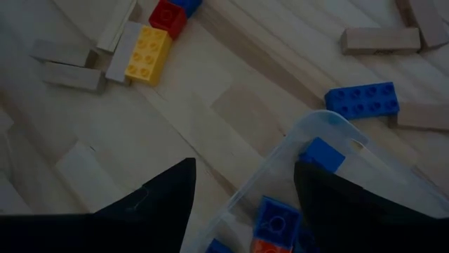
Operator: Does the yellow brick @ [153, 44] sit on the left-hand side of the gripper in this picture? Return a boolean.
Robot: true
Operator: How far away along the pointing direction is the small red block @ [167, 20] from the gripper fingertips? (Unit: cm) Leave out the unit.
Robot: 19.4
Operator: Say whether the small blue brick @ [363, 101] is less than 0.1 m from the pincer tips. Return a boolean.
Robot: false
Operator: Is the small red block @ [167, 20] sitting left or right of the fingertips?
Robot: left
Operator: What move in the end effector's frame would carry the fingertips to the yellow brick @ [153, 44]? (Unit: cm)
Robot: 9.5 left, 5.3 up and 18.2 forward
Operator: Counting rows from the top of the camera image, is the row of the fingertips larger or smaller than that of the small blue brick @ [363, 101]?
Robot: larger
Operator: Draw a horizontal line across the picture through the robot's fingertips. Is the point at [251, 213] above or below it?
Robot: below
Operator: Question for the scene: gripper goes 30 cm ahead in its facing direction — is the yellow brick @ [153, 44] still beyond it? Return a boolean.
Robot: false
